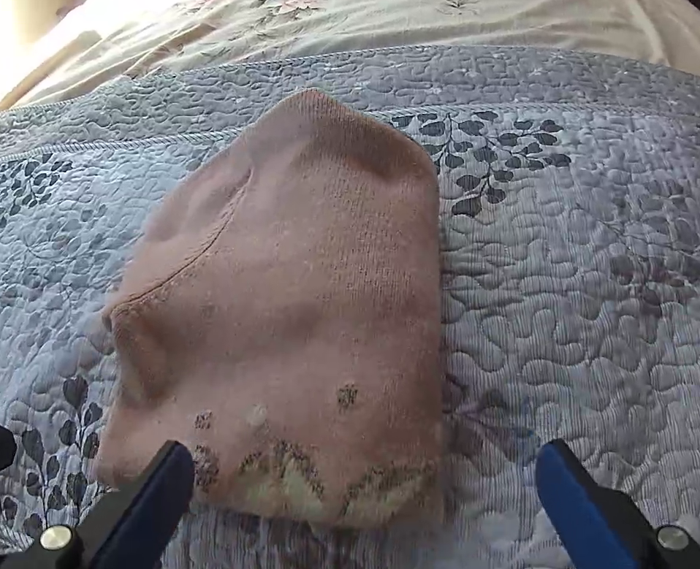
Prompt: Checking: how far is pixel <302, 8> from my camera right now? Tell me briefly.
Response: In camera coordinates, pixel <302, 8> has a depth of 70.7 cm.

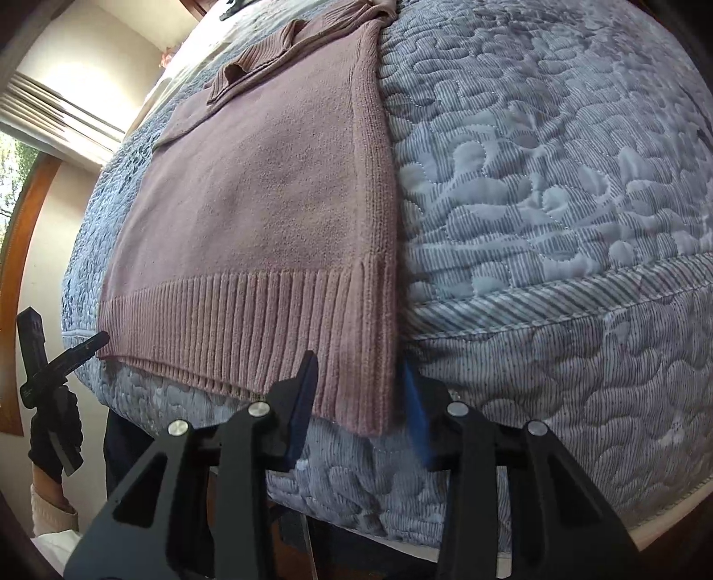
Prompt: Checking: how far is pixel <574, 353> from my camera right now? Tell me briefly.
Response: In camera coordinates, pixel <574, 353> has a depth of 8.2 cm.

